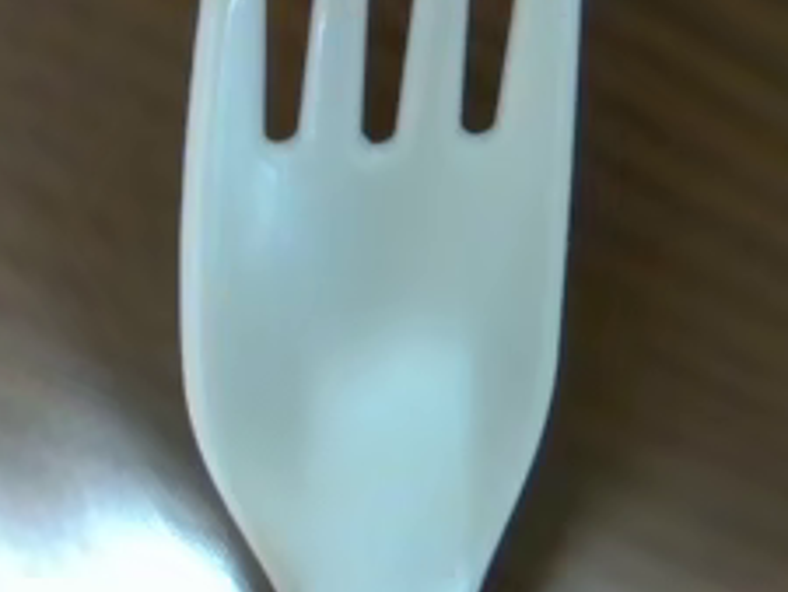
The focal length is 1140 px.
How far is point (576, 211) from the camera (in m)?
0.084
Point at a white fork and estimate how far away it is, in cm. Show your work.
Pixel: (369, 253)
Opposite edges: (182, 318), (556, 341)
Apparent size = sqrt((556 - 182)**2 + (341 - 318)**2) = 375 px
True size ~ 2.7 cm
Depth = focal length * true size / apparent size = 1140 * 2.7 / 375 = 8.2 cm
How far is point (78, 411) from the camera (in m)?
0.091
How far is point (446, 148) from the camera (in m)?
0.077
